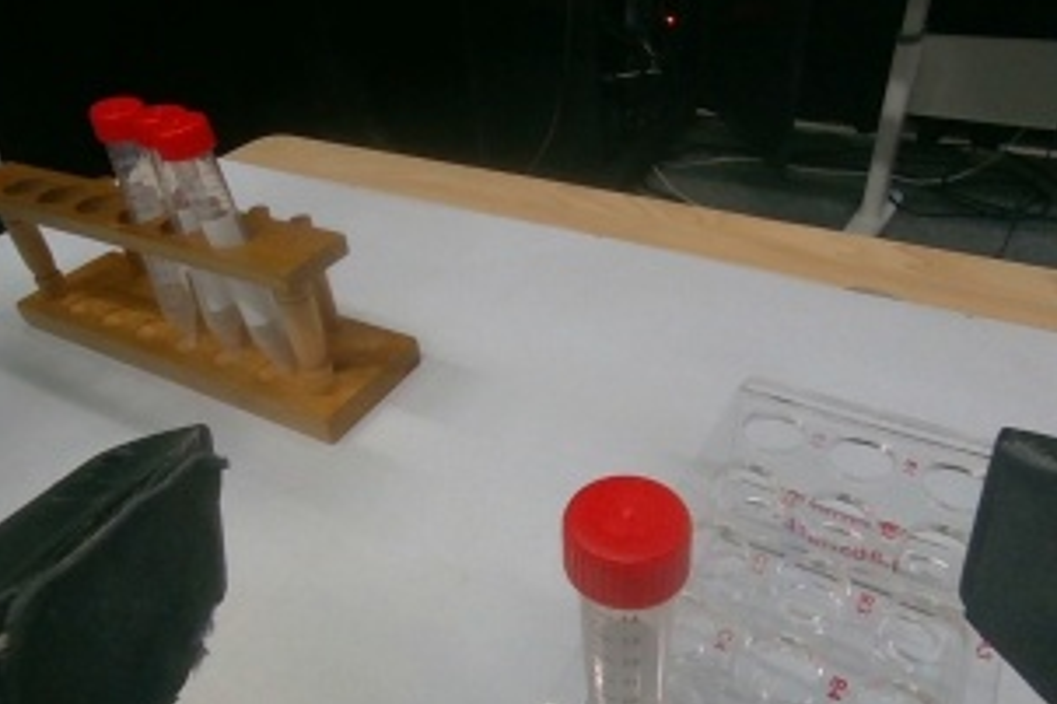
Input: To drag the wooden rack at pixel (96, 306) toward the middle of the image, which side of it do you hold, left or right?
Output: right
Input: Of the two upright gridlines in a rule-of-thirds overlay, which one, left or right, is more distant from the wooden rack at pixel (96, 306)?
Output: right
